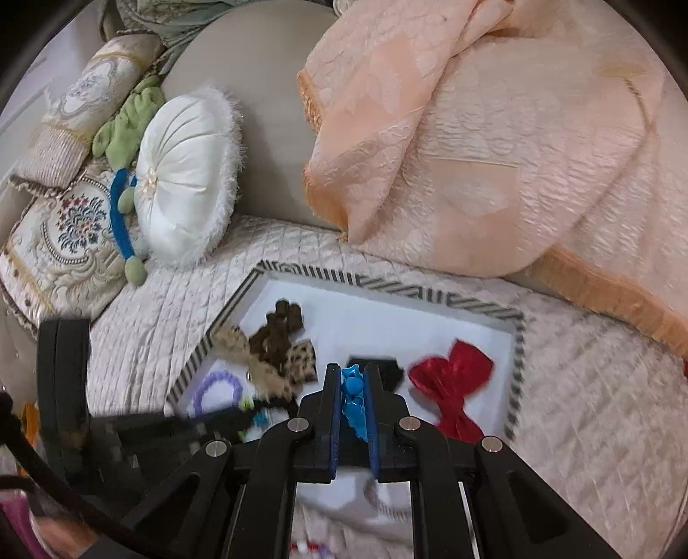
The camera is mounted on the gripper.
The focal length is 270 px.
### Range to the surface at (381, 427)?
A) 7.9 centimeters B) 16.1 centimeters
A

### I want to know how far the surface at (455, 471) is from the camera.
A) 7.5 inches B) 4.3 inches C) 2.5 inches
C

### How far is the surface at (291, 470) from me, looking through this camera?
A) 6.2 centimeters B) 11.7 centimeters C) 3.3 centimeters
A

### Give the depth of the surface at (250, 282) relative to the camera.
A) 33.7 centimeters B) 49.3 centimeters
A

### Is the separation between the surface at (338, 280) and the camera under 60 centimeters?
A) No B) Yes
B

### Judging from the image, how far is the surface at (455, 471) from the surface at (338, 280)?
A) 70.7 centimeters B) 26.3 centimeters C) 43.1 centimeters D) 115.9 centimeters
B

